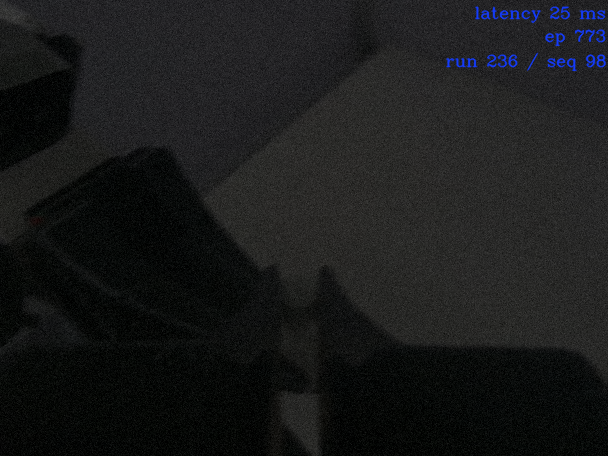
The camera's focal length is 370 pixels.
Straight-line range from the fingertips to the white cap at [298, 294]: 2 centimetres.
